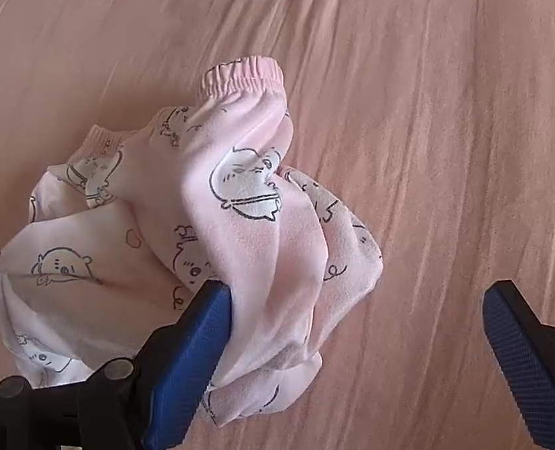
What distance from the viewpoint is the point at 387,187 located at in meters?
0.201

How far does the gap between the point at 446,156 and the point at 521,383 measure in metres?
0.137

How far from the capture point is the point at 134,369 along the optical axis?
84mm

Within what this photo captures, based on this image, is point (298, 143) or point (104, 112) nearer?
point (298, 143)

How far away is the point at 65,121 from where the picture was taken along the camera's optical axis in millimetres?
324

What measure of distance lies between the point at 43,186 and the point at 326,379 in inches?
7.91

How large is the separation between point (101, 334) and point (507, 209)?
201 mm

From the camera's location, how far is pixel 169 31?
29.0cm

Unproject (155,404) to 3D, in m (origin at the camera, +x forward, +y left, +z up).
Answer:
(0.075, 0.026, -0.036)

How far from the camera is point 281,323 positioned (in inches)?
6.14

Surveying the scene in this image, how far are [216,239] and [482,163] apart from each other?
0.435 feet

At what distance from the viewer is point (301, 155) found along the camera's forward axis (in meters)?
0.222

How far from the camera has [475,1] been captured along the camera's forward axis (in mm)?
196

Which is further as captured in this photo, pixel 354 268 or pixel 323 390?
pixel 323 390

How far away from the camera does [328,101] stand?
22.1cm

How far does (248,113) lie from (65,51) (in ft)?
1.000

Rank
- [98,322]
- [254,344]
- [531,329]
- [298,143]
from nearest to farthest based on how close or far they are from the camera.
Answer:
[531,329], [254,344], [98,322], [298,143]

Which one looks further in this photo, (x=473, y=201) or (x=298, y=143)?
(x=298, y=143)

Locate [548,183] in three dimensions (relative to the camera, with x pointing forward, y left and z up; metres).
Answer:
(0.167, -0.130, 0.017)

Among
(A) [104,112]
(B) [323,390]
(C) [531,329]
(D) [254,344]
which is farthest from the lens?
(A) [104,112]

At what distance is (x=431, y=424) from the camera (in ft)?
0.565

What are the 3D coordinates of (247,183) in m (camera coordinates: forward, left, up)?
(0.163, 0.012, 0.016)

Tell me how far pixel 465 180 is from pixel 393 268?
57 mm
